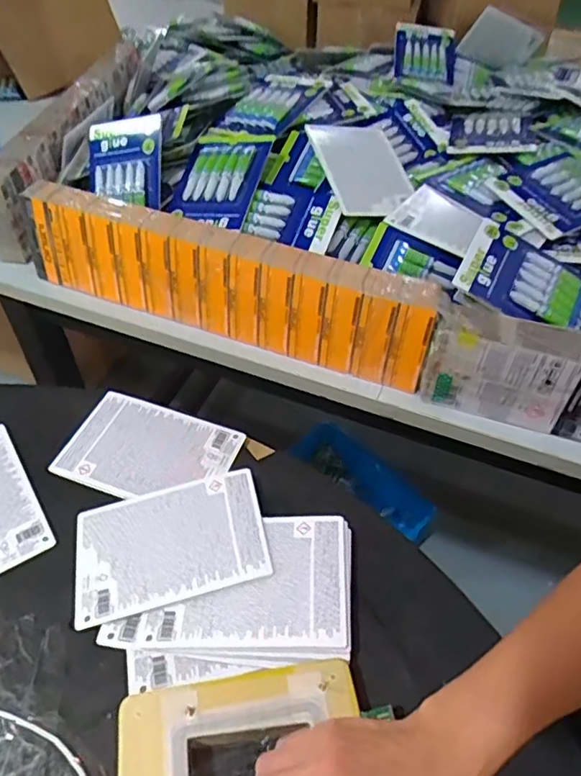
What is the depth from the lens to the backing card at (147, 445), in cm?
59.7
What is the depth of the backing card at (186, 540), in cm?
51.8
